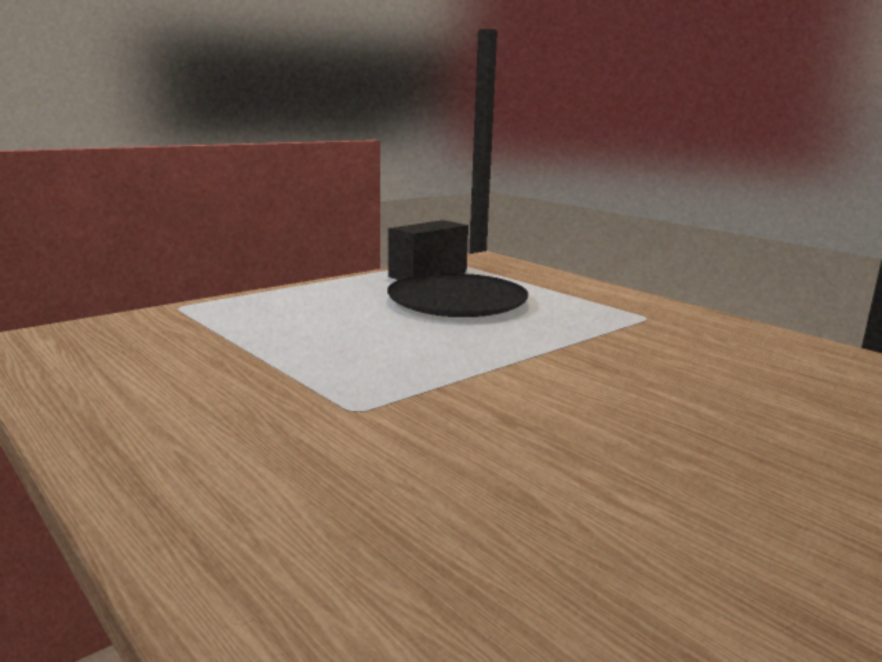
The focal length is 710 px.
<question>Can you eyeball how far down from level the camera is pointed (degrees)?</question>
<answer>around 19°</answer>
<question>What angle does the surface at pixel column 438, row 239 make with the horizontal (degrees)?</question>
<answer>around 90°</answer>
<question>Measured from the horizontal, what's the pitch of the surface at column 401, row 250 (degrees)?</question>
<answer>around 90°</answer>
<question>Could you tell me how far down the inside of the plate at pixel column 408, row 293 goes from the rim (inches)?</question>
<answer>around 0.4 in</answer>
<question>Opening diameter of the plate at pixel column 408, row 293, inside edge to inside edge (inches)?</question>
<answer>around 6.8 in</answer>
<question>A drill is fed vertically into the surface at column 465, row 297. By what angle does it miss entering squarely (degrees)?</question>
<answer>around 0°</answer>
